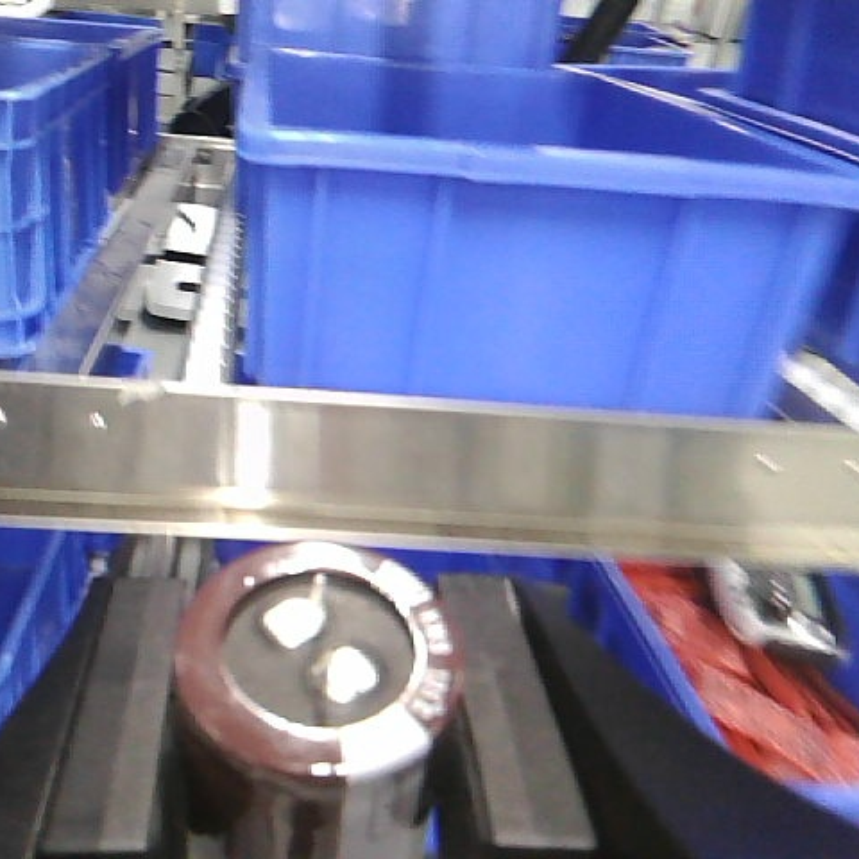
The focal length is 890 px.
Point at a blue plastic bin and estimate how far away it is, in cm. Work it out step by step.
Position in the image: (519, 237)
Edge pixels: (246, 215), (832, 257)
Span in the image = √((832 - 246)² + (257 - 215)²) = 588 px
Real span ≈ 34.4 cm
Depth = focal length · real span / span in the image = 890 · 34.4 / 588 = 52.1 cm
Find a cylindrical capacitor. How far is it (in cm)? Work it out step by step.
Position in the image: (321, 675)
Edge pixels: (179, 700), (455, 700)
Span in the image = 455 - 179 = 276 px
Real span ≈ 2.8 cm
Depth = focal length · real span / span in the image = 890 · 2.8 / 276 = 9.0 cm
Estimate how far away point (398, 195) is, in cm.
49.4
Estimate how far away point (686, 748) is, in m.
0.080
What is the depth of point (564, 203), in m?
0.498
